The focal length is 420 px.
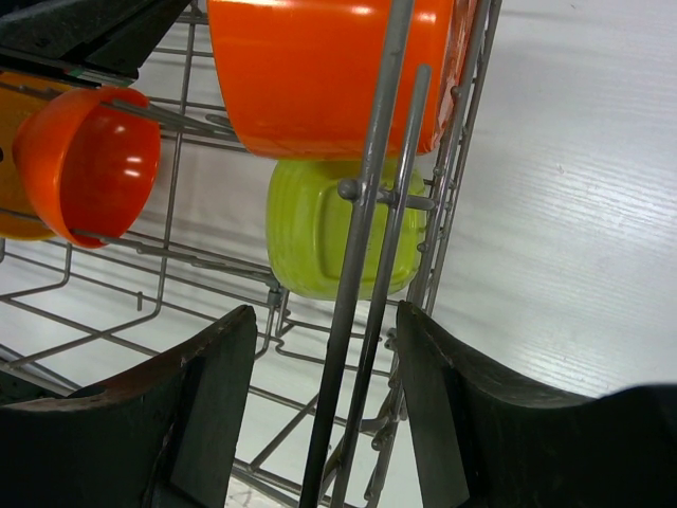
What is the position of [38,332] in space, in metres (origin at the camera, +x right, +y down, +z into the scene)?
(-0.343, 0.086, 0.469)

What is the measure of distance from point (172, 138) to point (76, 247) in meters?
0.161

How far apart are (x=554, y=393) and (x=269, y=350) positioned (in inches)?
12.79

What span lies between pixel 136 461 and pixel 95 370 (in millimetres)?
456

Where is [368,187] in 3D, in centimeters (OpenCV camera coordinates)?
(0.6, -1.5, 9.0)

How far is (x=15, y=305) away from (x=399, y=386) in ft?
1.301

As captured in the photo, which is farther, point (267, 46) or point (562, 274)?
point (562, 274)

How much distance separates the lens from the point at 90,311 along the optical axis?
43.3cm

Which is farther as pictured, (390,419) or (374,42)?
(390,419)

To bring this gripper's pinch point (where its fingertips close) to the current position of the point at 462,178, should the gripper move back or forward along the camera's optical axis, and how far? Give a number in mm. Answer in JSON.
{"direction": "forward", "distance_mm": 156}

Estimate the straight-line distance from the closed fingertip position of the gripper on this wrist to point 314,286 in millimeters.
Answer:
87

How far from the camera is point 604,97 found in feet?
0.894

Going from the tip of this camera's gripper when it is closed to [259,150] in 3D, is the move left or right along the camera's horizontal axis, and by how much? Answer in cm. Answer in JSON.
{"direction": "left", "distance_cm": 2.9}

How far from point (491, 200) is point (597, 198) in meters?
0.068

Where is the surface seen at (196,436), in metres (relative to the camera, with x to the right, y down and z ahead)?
(-0.030, 0.038, 0.087)

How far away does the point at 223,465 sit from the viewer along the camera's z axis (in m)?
0.107

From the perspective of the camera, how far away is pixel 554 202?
28.9cm

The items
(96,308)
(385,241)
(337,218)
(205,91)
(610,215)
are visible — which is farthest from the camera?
(96,308)

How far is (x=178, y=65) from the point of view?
35.6cm

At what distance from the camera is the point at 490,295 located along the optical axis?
0.310 m

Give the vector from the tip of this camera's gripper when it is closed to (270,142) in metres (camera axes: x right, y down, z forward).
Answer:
(-0.023, -0.065, 0.017)

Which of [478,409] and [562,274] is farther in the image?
[562,274]

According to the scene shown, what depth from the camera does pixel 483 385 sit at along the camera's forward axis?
0.075 metres

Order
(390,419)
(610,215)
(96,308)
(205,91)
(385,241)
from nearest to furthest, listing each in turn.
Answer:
(385,241) → (390,419) → (610,215) → (205,91) → (96,308)

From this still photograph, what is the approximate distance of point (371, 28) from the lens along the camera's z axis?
133 mm

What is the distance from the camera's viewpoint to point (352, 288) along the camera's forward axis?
0.094 metres

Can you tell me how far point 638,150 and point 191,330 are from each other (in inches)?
15.18
